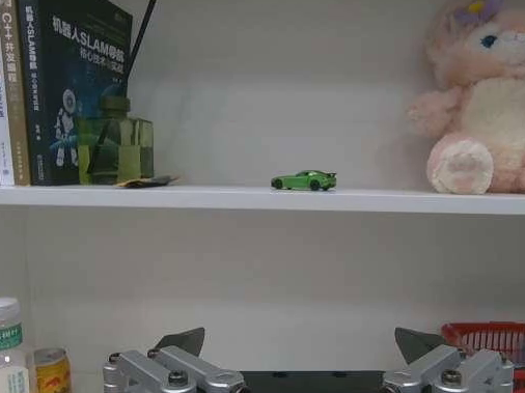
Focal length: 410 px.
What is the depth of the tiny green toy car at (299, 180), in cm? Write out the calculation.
Real size ≈ 8.0 cm
Endpoints: (272, 180), (336, 180)
Size in pixels = 336 - 272 = 64 px
Distance from the camera = focal length × real size / size in pixels = 410 × 8.0 / 64 = 51.2 cm
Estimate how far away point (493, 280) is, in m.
0.70
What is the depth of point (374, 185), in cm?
67.7
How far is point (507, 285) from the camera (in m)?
0.71
